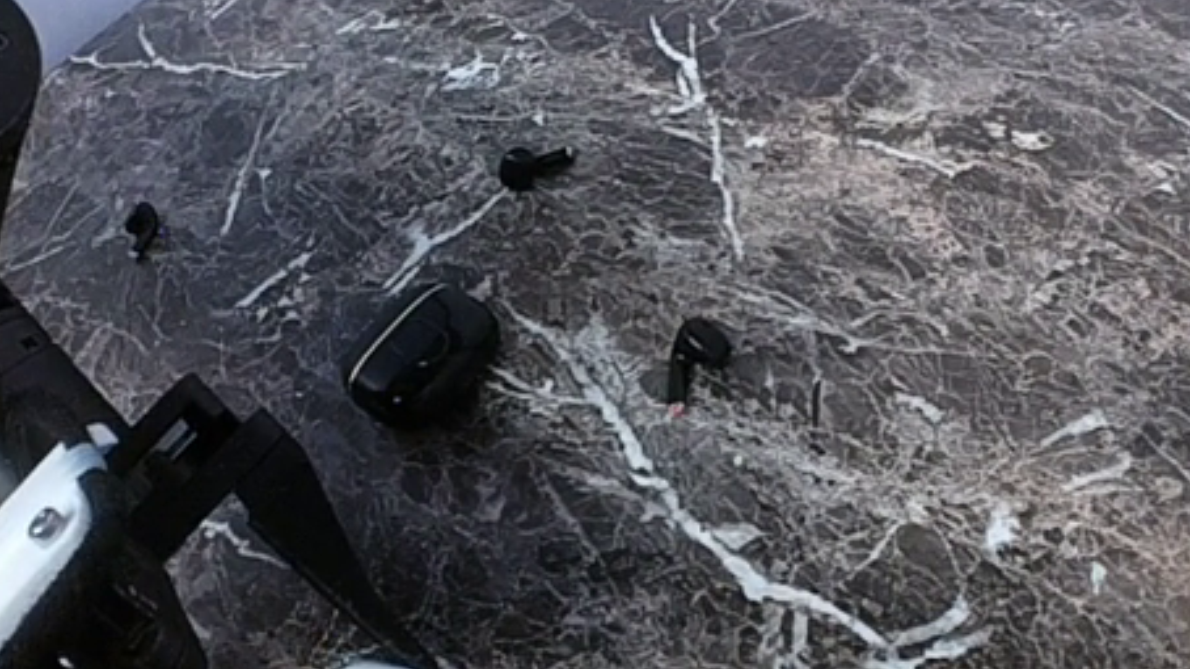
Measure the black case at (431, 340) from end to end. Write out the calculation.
Physical size ≈ 5.1 cm
Edges: (380, 418), (464, 291)
Size in pixels = sqrt((464 - 380)^2 + (418 - 291)^2) = 152 px
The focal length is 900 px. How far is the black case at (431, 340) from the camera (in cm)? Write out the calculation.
Distance = focal length * physical size / size in pixels = 900 * 5.1 / 152 = 30.2 cm
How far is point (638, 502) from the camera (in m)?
0.260
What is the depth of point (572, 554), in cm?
25.3
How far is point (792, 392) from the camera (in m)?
0.272
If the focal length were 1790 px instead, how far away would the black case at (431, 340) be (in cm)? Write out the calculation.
Distance = focal length * physical size / size in pixels = 1790 * 5.1 / 152 = 60.1 cm
